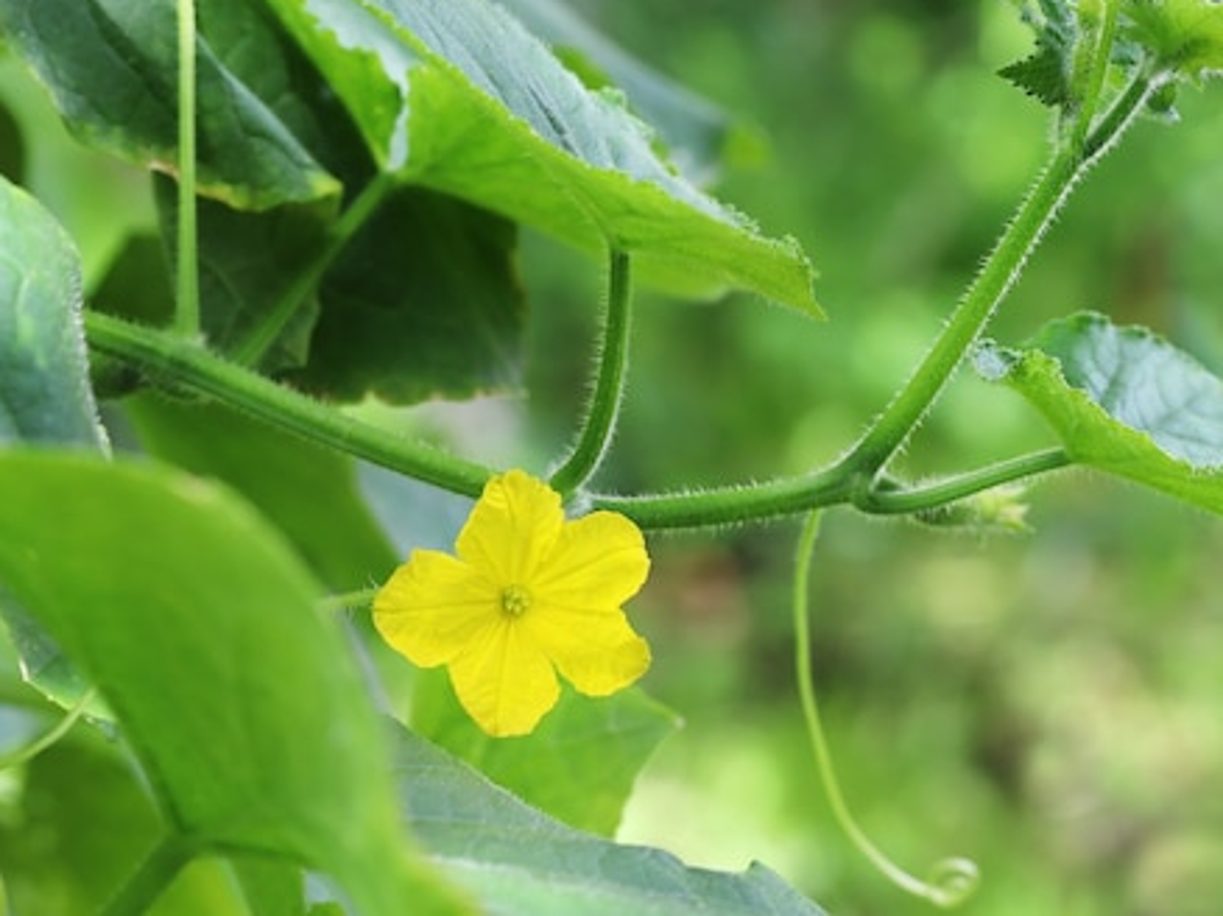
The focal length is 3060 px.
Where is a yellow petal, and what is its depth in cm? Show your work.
Location: (503, 680)
Edges: (501, 618), (509, 735)
Size in the image = sqrt((509 - 501)**2 + (735 - 618)**2) = 117 px
Physical size ~ 1.7 cm
Depth = focal length * physical size / size in the image = 3060 * 1.7 / 117 = 44.5 cm
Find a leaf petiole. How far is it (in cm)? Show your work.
Location: (601, 383)
Edges: (565, 495), (626, 252)
Size in the image = sqrt((626 - 565)**2 + (495 - 252)**2) = 251 px
Physical size ~ 3.7 cm
Depth = focal length * physical size / size in the image = 3060 * 3.7 / 251 = 45.1 cm
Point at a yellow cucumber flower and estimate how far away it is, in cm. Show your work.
Location: (520, 604)
Edges: (386, 640), (646, 571)
Size in the image = sqrt((646 - 386)**2 + (640 - 571)**2) = 269 px
Physical size ~ 3.9 cm
Depth = focal length * physical size / size in the image = 3060 * 3.9 / 269 = 44.4 cm
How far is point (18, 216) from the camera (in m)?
0.417
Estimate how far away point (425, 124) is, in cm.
52.0
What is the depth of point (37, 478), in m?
0.342
